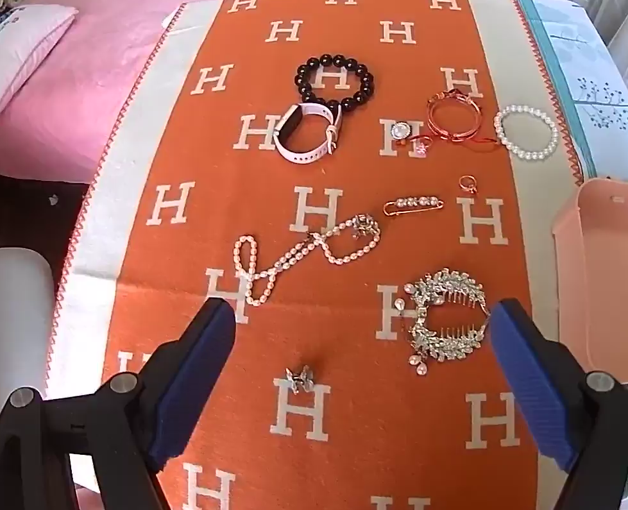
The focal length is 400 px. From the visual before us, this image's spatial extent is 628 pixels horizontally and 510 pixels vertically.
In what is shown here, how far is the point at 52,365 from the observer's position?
1.103ft

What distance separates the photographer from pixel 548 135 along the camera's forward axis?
0.353 metres

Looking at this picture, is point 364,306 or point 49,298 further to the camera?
point 49,298

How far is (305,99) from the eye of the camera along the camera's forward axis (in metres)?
0.401

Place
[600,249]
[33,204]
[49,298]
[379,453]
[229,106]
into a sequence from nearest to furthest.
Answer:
[379,453], [600,249], [229,106], [49,298], [33,204]

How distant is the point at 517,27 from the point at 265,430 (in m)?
0.561

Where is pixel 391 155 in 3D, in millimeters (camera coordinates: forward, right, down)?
(370, 75, -97)

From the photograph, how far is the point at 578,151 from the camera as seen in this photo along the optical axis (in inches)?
13.50

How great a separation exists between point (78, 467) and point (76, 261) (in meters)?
0.217

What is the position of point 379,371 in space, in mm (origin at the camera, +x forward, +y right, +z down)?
(301, 49, 94)

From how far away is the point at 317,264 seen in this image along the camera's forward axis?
34.1 cm

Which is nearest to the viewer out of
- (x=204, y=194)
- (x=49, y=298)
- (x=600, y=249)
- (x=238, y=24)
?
(x=600, y=249)

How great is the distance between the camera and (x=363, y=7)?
0.466m

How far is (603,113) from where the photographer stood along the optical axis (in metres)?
0.356

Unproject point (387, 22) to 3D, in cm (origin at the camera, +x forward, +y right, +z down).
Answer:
(44.7, 9.2, -30.4)

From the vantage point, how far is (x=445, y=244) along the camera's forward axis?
0.330m

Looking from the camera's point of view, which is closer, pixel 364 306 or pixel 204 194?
pixel 364 306

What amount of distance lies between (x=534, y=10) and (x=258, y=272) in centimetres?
53.3

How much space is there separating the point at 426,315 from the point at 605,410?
0.251 meters

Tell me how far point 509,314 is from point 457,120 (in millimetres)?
327

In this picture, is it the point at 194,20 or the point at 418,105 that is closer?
the point at 418,105

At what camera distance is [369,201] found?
1.166ft
